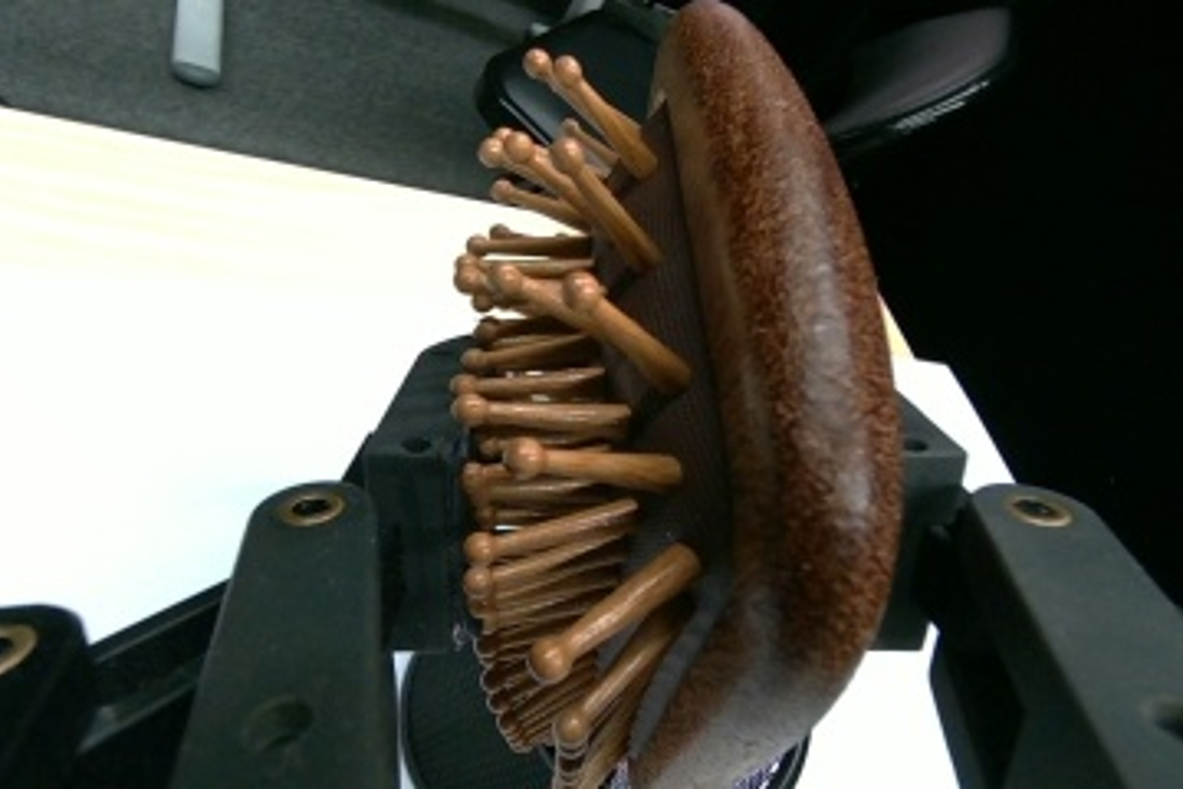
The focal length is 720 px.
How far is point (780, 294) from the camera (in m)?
0.064
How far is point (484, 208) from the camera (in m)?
0.411
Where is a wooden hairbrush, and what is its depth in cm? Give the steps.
Position in the image: (678, 402)
Edge pixels: (456, 409), (889, 381)
Span in pixels = √((889 - 456)² + (409 - 381)²) = 434 px
True span ≈ 4.6 cm
Depth = focal length × true span / span in pixels = 720 × 4.6 / 434 = 7.6 cm
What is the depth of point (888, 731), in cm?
33.6
